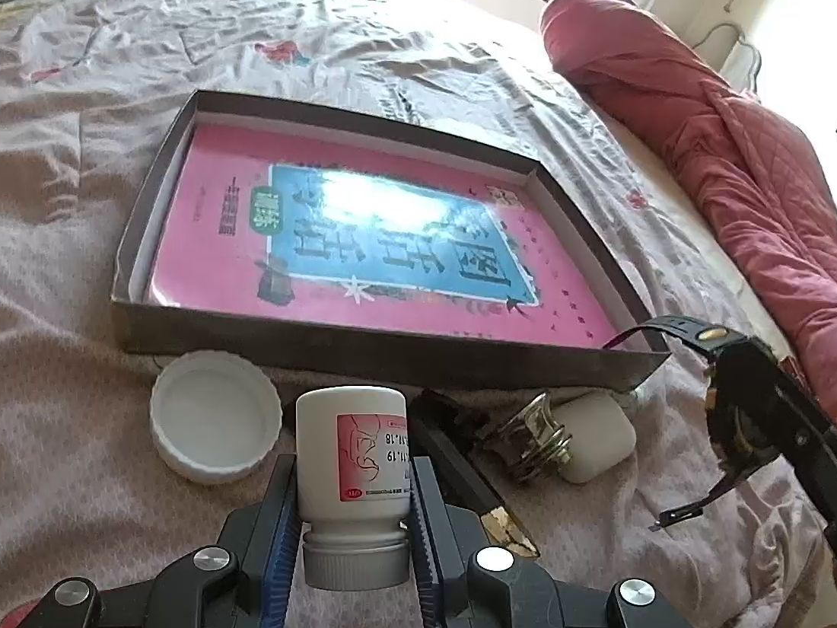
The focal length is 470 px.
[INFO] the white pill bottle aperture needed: 1.0 inches
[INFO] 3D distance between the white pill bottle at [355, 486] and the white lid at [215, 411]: 3.4 inches
